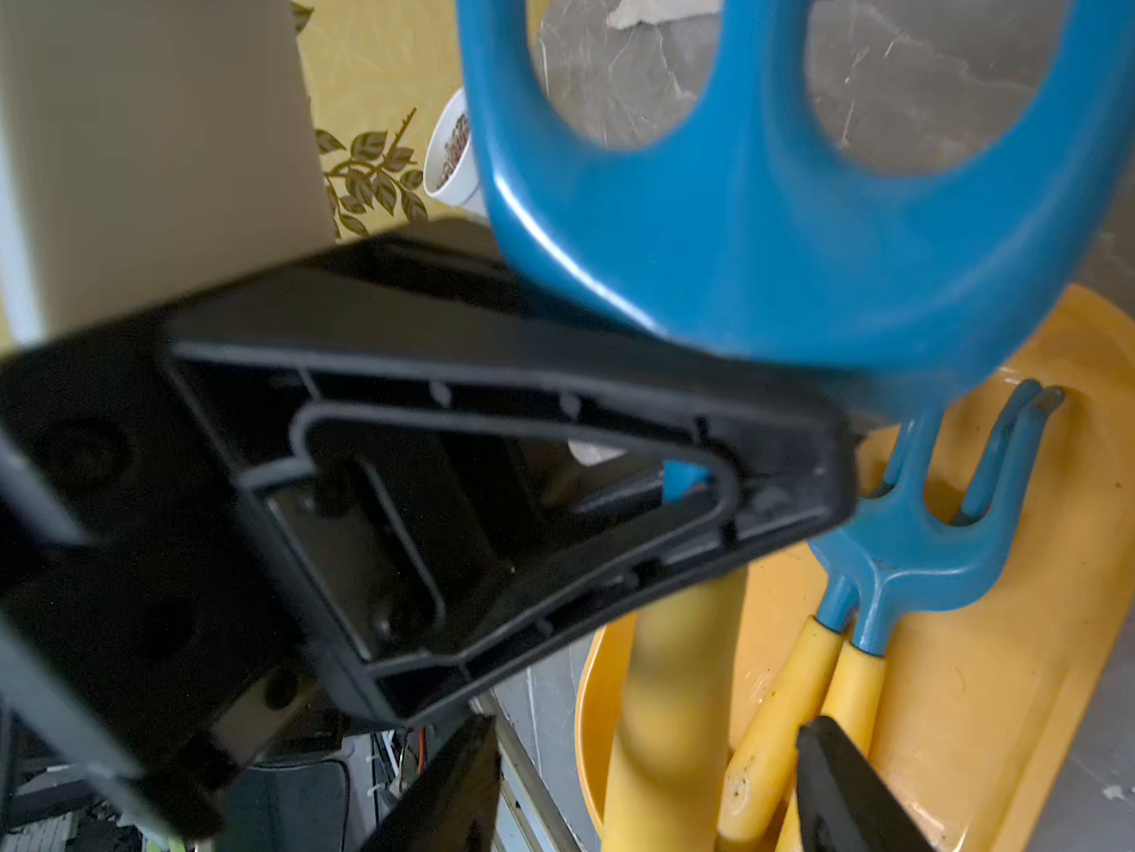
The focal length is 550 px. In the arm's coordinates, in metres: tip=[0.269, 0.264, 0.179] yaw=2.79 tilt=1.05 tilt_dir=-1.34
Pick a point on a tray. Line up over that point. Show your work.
Tray: pixel (1108, 448)
Where the gripper would land: (648, 743)
Gap right in the image ≈ 0.067 m
Gap up in the image ≈ 0.077 m
Image right, in the arm's axes = (cos(yaw), sin(yaw)) = (cos(2.79), sin(2.79)) = (-0.939, 0.344)
Image up, in the arm's axes = (-sin(yaw), cos(yaw)) = (-0.344, -0.939)
Move = gap right × image right + gap up × image up = 0.067 × (-0.939, 0.344) + 0.077 × (-0.344, -0.939) = (-0.089, -0.049) m
Target = tip + move = (0.269, 0.264) + (-0.089, -0.049) = (0.180, 0.215) m
Length of the move = √((-0.089)² + (-0.049)²) = 0.102 m
Lined up already (within 0.02 m)? 0.102 ≥ 0.02, so no
